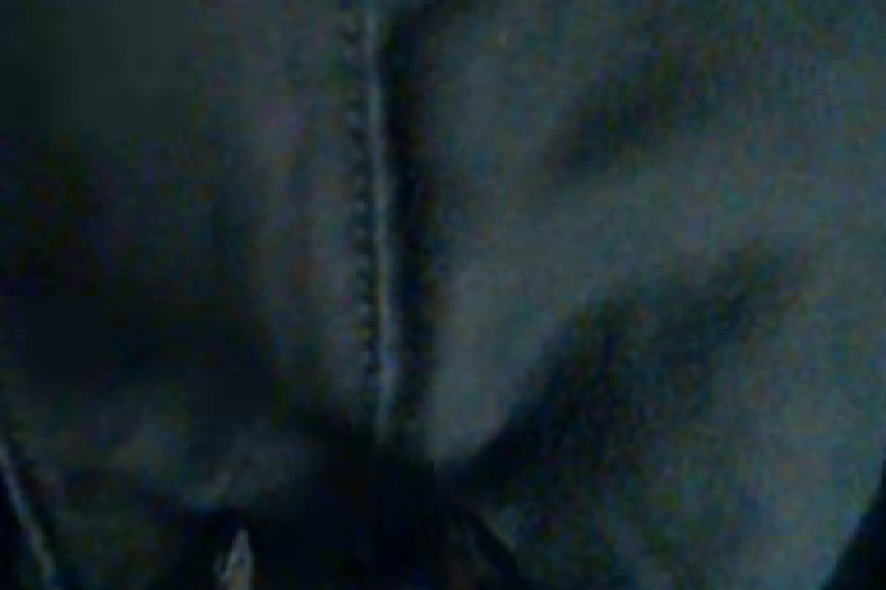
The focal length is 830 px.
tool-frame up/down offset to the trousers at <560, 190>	Up: 36 mm.
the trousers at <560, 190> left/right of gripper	Right.
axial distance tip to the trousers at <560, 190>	25 mm.
